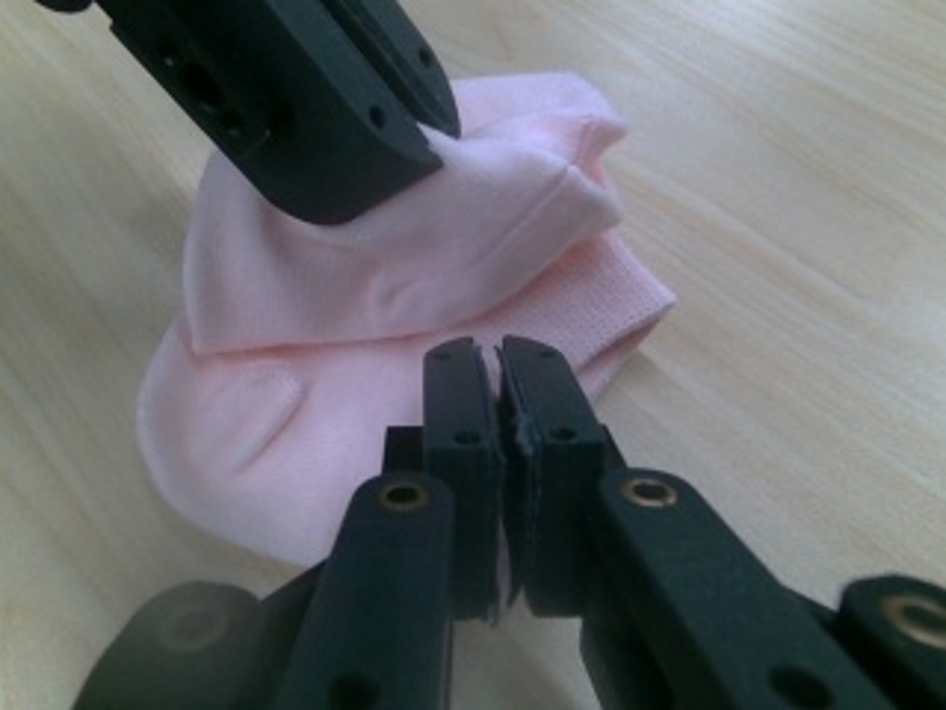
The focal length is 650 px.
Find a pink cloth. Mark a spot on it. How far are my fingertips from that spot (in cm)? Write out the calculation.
Where the fingertips would meet: pixel (484, 392), depth ≈ 11.2 cm
Pink cloth: pixel (489, 258), depth ≈ 9.6 cm
Forward = object depth - fingertip depth = 9.6 - 11.2 = -1.6 cm
Right of the fingertips ≈ -0.1 cm
Down from the fingertips ≈ -2.1 cm
Total distance = √(forward² + right² + down²) = √((-1.6)² + (-0.1)² + (-2.1)²) = 2.6 cm
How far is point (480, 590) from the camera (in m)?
0.070
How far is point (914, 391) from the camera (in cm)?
12.2
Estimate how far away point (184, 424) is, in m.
0.108
